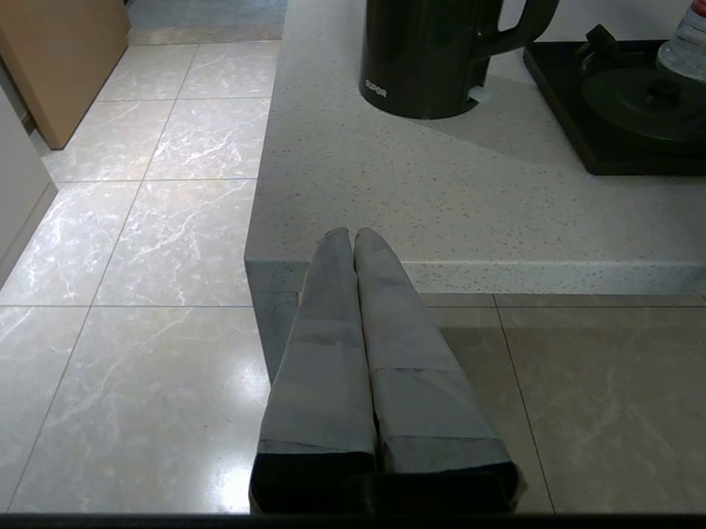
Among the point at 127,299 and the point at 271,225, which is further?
the point at 127,299

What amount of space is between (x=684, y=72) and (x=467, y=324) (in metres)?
0.955

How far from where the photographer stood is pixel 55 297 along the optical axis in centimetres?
141.6

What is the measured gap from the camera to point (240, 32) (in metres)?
2.928

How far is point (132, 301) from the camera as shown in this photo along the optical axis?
142.4cm

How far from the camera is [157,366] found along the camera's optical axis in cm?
126.5

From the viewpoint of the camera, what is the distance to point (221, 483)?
106.0 centimetres

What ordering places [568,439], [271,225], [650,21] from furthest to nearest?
[568,439]
[650,21]
[271,225]

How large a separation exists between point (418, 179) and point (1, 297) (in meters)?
1.519

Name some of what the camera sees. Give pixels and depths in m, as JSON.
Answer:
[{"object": "kettle", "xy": [431, 59], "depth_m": 0.471}]

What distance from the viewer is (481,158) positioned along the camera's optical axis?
0.479m

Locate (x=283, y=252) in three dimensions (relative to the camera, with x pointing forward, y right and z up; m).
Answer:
(0.377, -0.056, 0.010)

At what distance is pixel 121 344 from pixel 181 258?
1.195 ft

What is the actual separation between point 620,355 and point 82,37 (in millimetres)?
2636

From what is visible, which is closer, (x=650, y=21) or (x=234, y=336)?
(x=650, y=21)

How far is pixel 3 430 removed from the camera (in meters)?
1.121

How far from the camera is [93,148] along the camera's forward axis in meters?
2.024

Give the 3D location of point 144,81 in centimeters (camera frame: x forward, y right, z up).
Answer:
(250.1, -113.5, 100.2)
